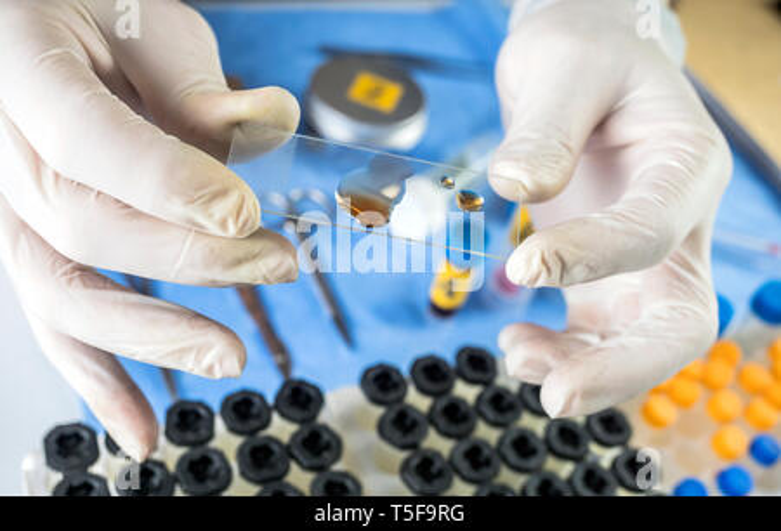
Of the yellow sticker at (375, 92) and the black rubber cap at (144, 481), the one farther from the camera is the yellow sticker.
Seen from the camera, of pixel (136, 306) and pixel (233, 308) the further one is pixel (233, 308).
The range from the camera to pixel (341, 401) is 32 centimeters.
